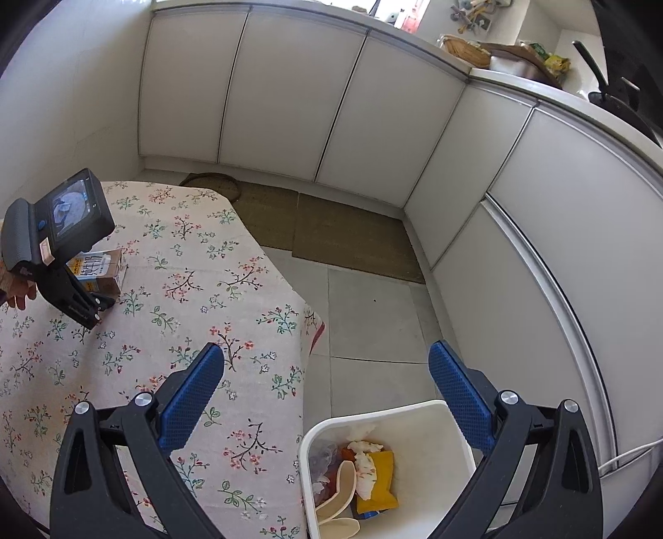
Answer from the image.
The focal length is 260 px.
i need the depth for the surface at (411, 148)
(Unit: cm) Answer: 85.6
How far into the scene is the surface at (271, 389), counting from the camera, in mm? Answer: 243
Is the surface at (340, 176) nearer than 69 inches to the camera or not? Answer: Yes.
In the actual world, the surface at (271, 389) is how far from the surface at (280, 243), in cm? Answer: 60.5
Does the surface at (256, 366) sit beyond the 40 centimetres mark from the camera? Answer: No.
